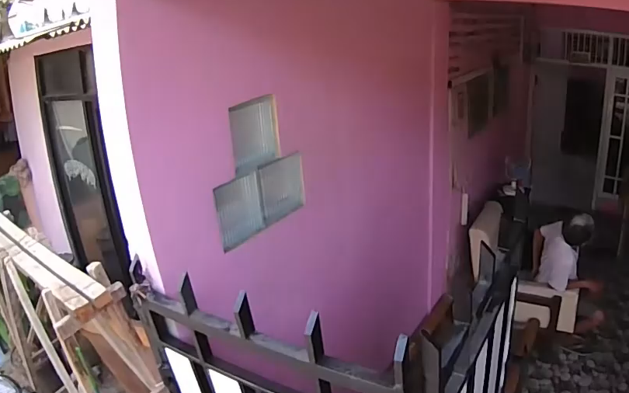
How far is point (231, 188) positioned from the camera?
1.277 m

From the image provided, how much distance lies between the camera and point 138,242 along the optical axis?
1089 mm

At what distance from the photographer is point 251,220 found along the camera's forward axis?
1.359m

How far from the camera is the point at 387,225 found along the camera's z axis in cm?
203.0

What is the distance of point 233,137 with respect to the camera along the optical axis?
1.243 meters

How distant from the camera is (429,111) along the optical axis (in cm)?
224.5

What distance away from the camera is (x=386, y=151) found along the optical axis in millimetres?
1948

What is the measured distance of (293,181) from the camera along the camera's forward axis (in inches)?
59.06

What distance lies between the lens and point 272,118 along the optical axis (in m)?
1.362

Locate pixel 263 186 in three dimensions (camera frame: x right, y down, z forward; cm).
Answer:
(-15.0, -3.1, 139.1)
